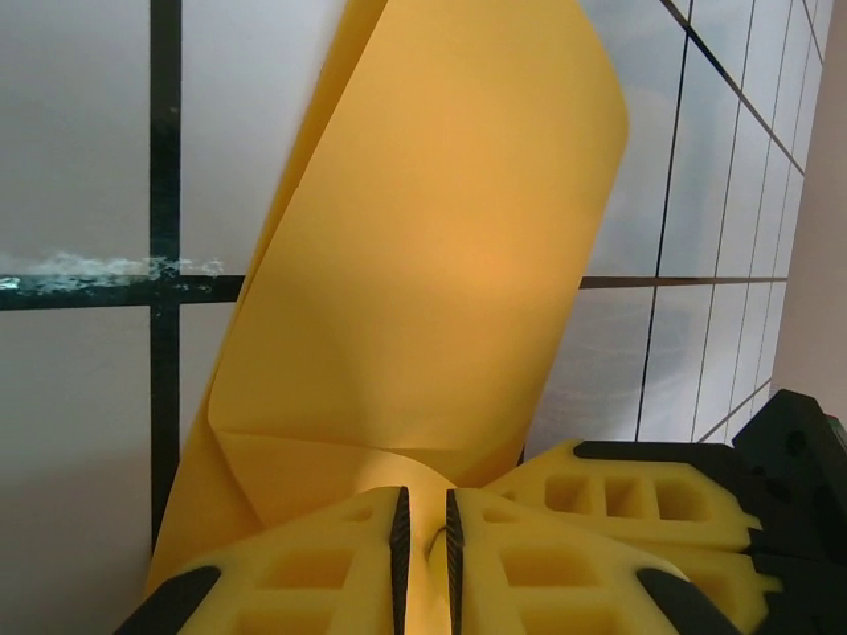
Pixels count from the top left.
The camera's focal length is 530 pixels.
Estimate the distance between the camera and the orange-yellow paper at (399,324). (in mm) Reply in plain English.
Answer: Roughly 104 mm.
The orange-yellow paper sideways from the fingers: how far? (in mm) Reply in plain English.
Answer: 6 mm left, roughly.
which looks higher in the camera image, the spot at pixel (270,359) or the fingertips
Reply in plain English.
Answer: The spot at pixel (270,359) is higher in the camera image.
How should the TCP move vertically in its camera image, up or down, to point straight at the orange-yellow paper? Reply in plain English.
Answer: I'd say up.
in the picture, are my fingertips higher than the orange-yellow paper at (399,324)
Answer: No.
